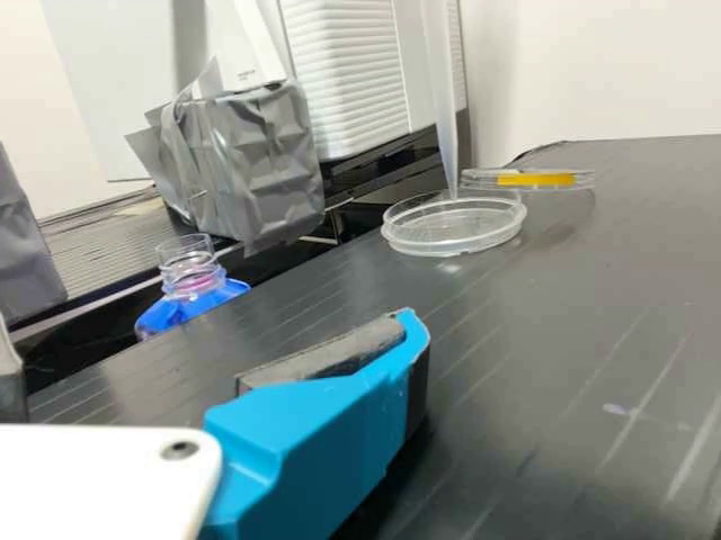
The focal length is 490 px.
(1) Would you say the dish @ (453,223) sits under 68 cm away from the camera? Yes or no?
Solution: yes
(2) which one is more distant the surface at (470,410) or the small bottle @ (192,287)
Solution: The small bottle @ (192,287), by depth.
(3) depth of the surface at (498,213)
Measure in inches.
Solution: Looks like 13.6 in.
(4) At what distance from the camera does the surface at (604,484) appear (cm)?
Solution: The depth is 12.6 cm.
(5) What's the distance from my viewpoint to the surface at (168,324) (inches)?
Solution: Close to 11.9 in.
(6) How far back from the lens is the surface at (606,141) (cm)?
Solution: About 52.1 cm from the camera.
